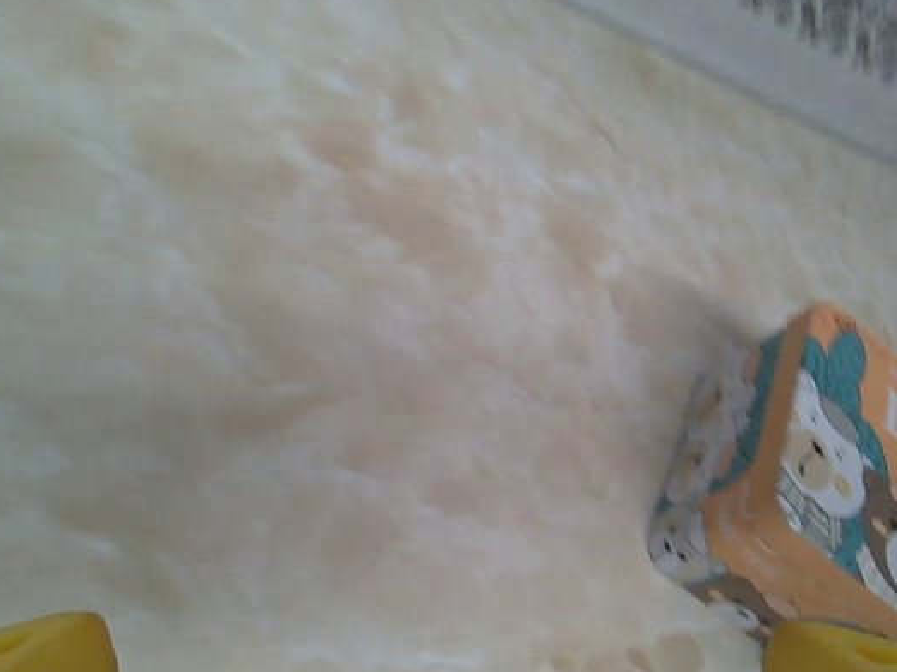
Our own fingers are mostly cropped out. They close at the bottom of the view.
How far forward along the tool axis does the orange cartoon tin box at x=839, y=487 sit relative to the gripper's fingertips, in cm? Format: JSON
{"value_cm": 14.5}
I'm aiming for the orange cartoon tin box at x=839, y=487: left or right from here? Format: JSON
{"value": "right"}
